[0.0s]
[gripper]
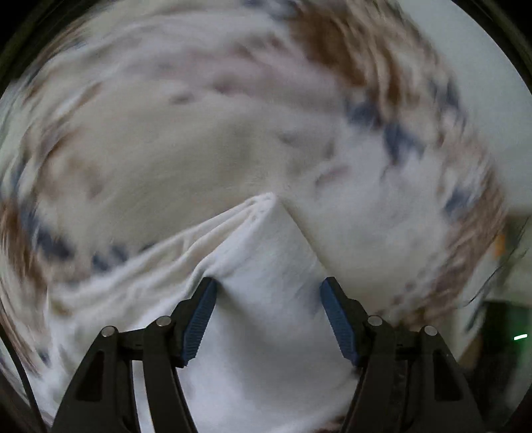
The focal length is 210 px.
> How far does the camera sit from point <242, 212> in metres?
0.118 meters
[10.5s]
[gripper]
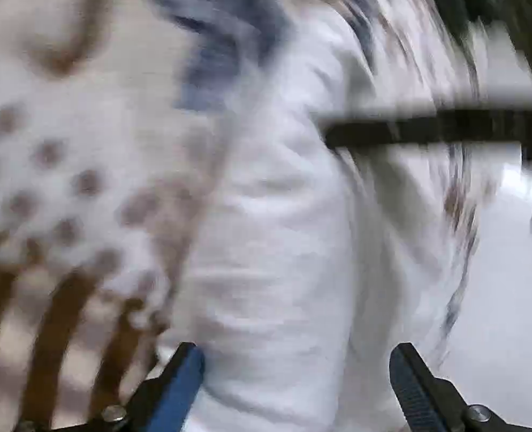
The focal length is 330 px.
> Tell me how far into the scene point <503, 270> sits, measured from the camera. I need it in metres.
0.653 meters
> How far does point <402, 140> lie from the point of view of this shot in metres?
0.144 meters
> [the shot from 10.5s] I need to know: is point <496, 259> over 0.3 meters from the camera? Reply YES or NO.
YES
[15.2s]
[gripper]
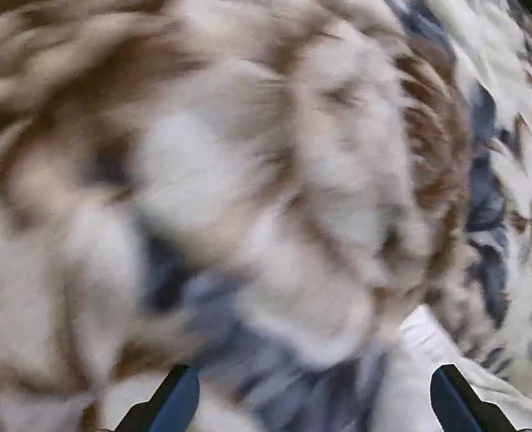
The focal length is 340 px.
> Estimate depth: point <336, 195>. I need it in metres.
0.127 meters
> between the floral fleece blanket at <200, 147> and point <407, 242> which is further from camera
point <407, 242>
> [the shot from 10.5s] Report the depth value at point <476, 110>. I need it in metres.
0.118 meters
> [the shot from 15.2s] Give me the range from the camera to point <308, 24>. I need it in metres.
0.132 meters
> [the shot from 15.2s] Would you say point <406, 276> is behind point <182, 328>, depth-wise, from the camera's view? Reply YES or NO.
YES
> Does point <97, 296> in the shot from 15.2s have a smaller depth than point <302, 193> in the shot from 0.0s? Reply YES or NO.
YES
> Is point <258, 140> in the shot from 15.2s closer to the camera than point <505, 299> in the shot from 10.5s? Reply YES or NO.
YES
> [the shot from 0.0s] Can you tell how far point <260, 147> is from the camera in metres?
0.123 meters
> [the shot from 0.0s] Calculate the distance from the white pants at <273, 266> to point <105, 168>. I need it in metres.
0.134 meters
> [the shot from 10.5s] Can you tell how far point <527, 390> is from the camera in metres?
0.508 meters
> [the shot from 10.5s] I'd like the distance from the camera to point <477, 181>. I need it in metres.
0.558 meters
